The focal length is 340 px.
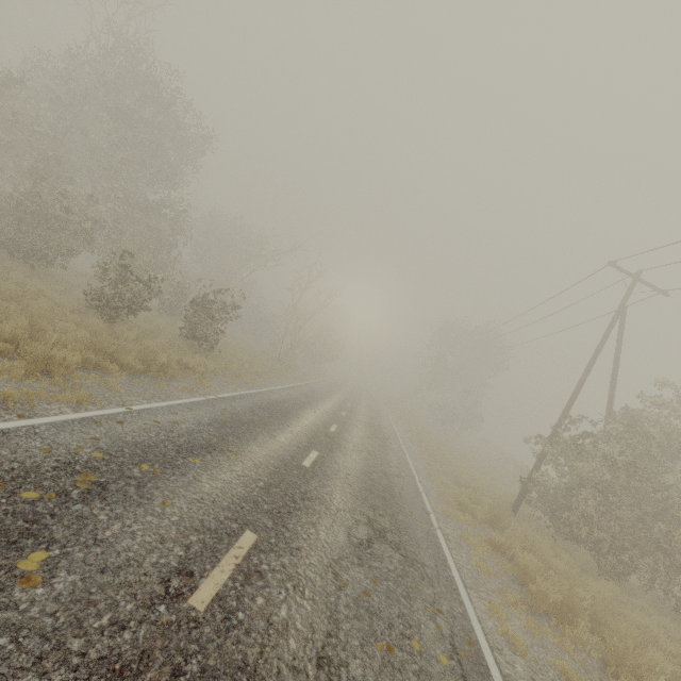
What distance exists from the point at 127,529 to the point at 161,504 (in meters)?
0.65

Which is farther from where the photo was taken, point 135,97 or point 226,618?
point 135,97

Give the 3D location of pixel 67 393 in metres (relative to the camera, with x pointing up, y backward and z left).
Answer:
(-1.01, -6.54, 5.24)

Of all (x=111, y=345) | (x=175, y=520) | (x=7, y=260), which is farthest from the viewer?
(x=7, y=260)

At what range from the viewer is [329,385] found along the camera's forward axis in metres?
30.9

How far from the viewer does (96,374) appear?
8.36 m

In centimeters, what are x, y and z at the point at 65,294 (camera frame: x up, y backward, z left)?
(196, -1441, 1164)

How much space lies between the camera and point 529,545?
10.0 metres

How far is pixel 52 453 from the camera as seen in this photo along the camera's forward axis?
4.43m

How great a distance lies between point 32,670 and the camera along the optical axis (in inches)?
86.7

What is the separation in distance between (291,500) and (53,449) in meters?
3.60

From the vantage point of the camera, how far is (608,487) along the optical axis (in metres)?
11.6

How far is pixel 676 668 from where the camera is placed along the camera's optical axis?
711cm

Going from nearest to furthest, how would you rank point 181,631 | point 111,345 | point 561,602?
point 181,631
point 561,602
point 111,345

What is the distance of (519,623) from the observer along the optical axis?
6316mm

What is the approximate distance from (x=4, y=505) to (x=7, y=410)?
2.74m

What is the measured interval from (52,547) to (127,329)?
11077 mm

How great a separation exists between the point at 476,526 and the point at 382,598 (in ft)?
24.0

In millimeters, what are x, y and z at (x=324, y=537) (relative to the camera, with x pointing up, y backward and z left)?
(-3141, -5418, 262)

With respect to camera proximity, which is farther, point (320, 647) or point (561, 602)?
point (561, 602)

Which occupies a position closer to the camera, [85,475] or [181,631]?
[181,631]

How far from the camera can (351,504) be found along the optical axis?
7.20 meters

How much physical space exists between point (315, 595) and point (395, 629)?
1.12 m
